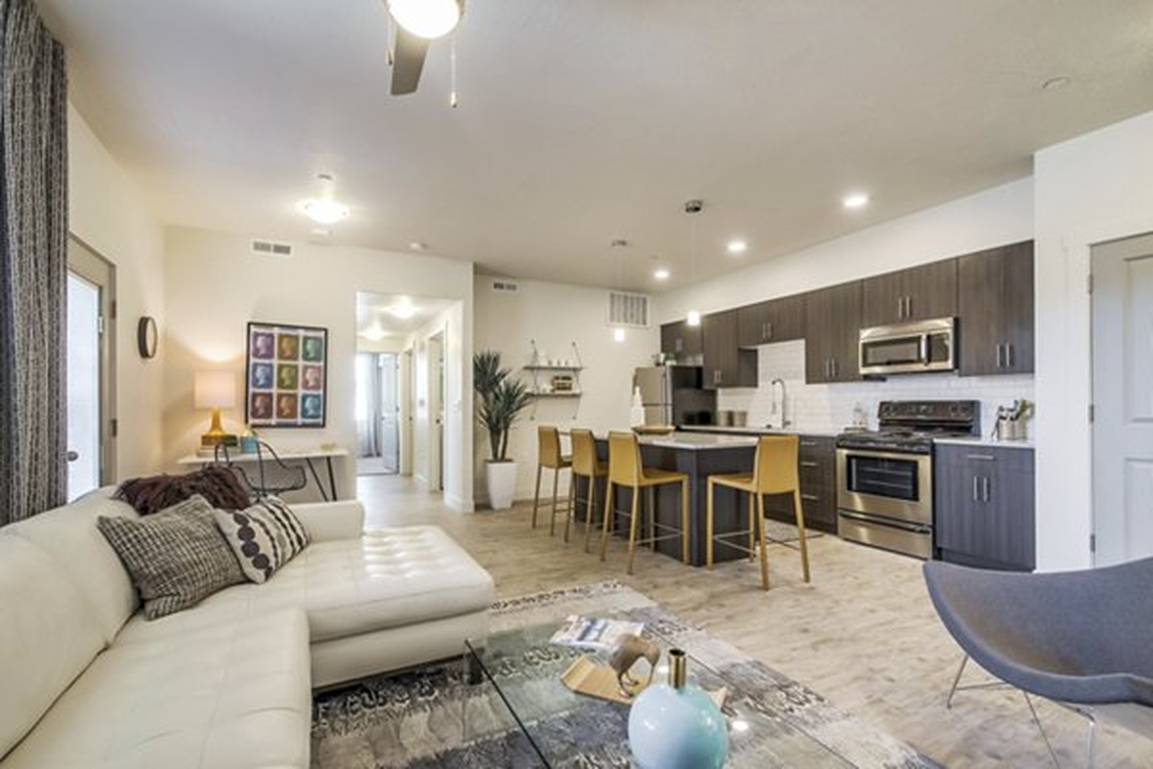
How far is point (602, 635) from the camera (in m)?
1.94
